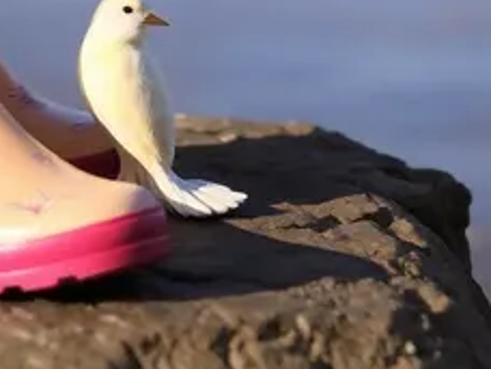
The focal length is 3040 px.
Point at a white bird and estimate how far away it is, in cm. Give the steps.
Pixel: (141, 106)
Opposite edges: (97, 7), (190, 216)
Span in the image = √((190 − 97)² + (216 − 7)²) = 229 px
Real span ≈ 12.3 cm
Distance from the camera = focal length × real span / span in the image = 3040 × 12.3 / 229 = 163.3 cm
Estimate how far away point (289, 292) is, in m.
1.517
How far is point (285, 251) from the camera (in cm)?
158.8
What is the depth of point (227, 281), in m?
1.531
